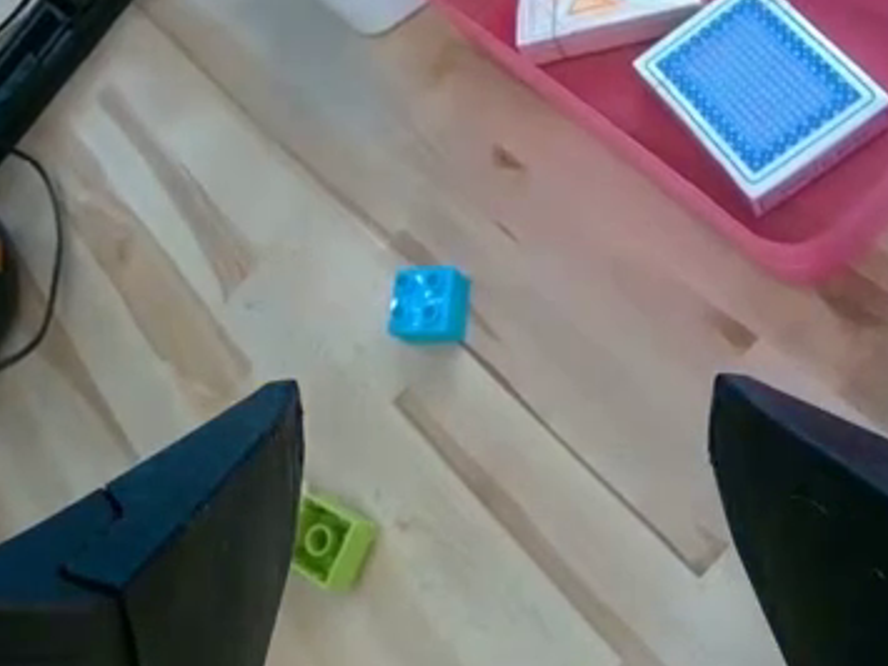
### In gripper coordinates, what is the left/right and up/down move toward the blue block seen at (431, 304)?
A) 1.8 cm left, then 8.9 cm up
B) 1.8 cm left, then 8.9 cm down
B

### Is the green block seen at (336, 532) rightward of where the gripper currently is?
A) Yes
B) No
B

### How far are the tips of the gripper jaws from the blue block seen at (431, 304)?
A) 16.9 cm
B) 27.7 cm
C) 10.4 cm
B

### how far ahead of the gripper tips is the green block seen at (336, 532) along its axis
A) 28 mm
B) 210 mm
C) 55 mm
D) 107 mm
B

